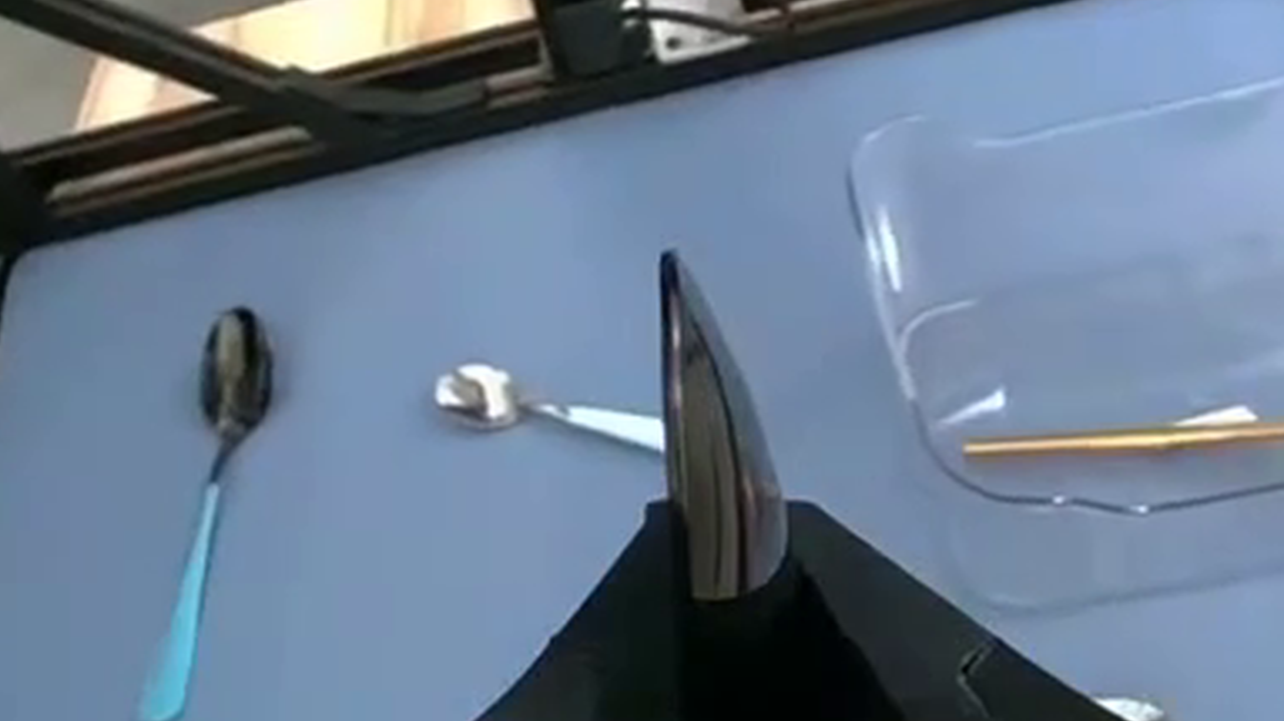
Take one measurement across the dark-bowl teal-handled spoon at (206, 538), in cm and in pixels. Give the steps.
True size ≈ 19.5 cm
Edges: (174, 720), (248, 311)
Size in the image = √((248 - 174)² + (720 - 311)²) = 416 px
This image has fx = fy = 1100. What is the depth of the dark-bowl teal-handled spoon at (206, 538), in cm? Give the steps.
Distance = focal length · true size / size in the image = 1100 · 19.5 / 416 = 51.6 cm
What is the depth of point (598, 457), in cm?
48.2
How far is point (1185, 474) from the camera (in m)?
0.42
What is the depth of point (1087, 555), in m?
0.41
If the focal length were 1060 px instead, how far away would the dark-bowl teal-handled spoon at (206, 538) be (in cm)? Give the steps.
Distance = focal length · true size / size in the image = 1060 · 19.5 / 416 = 49.7 cm
